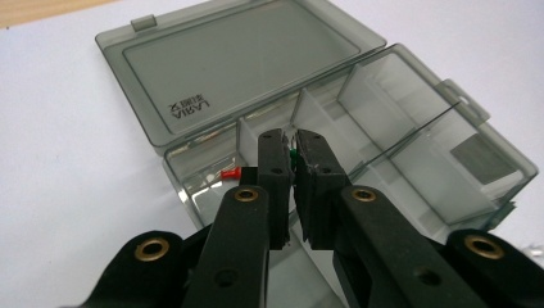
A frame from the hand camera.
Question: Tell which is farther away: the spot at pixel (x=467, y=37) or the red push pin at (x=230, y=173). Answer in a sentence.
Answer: Between the spot at pixel (x=467, y=37) and the red push pin at (x=230, y=173), the object deeper in the scene is the spot at pixel (x=467, y=37).

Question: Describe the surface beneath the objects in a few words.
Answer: a plain white surface

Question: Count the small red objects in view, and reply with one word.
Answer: One

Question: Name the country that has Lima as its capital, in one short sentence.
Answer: Lima is the capital of Peru.

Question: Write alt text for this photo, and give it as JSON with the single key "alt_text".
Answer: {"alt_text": "Black gripper jaws reaching over an open, translucent grey plastic case with dividers and a small red item inside."}

